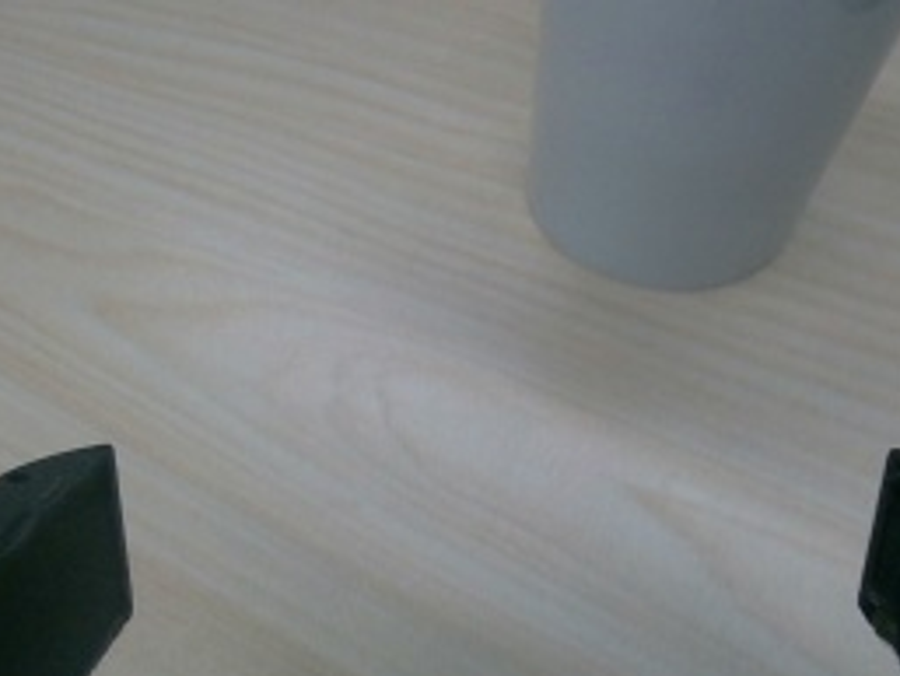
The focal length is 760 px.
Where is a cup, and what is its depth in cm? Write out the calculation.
Position in the image: (691, 131)
Opposite edges: (530, 145), (838, 145)
Apparent size = 838 - 530 = 308 px
Physical size ~ 7.8 cm
Distance from the camera = focal length * physical size / apparent size = 760 * 7.8 / 308 = 19.2 cm
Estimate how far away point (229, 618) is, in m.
0.17
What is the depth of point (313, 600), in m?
0.17
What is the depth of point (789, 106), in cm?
16.9
